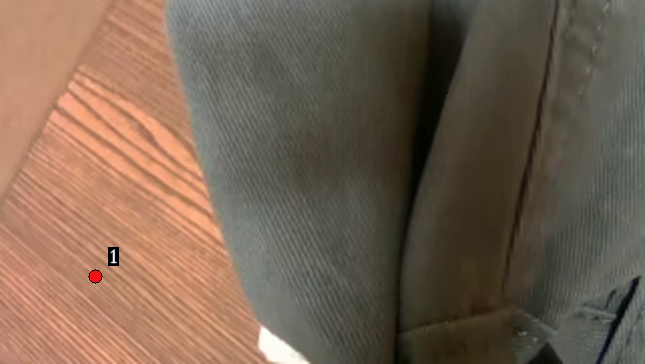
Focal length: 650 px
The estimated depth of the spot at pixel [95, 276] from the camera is 41.2 cm.
